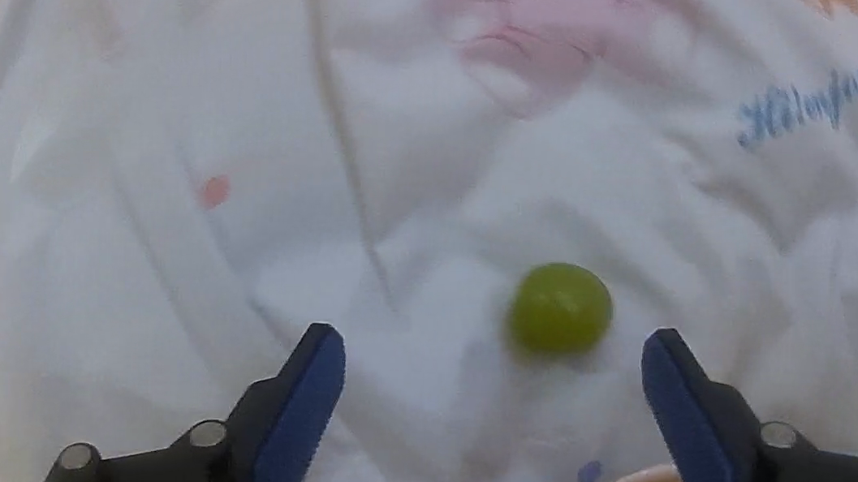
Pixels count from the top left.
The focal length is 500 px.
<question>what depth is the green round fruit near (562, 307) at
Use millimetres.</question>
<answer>148 millimetres</answer>
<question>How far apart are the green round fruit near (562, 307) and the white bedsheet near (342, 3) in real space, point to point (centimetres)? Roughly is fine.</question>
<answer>14 centimetres</answer>
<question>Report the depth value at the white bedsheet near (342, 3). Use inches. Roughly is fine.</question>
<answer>7 inches</answer>
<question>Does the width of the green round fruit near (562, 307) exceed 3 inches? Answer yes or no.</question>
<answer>no</answer>
